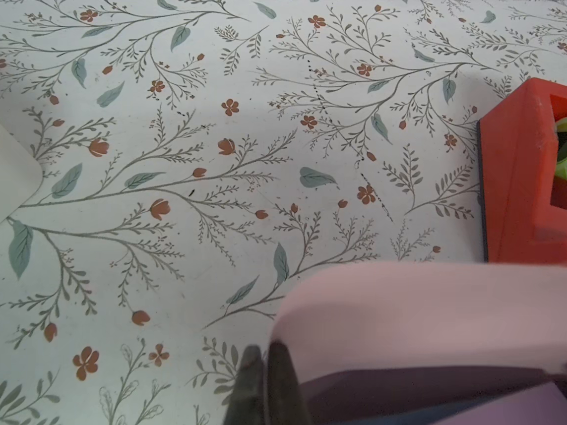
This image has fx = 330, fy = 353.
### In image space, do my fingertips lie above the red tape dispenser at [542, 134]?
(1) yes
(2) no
2

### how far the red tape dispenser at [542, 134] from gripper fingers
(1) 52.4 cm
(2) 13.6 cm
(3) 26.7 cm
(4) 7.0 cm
3

